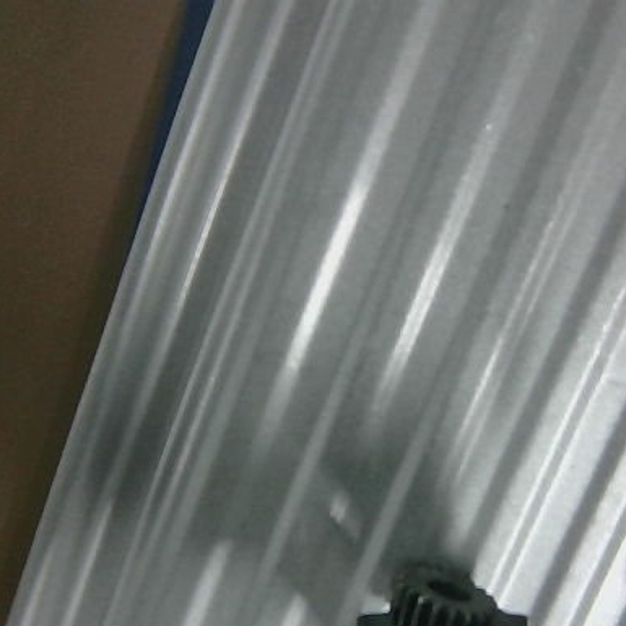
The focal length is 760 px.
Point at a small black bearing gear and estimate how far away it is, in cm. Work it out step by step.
Position in the image: (441, 613)
Edge pixels: (392, 604), (489, 625)
Span in the image = sqrt((489 - 392)**2 + (625 - 604)**2) = 99 px
True span ~ 1.9 cm
Depth = focal length * true span / span in the image = 760 * 1.9 / 99 = 14.6 cm
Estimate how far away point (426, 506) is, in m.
0.16
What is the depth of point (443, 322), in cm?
15.4
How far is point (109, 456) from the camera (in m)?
0.15
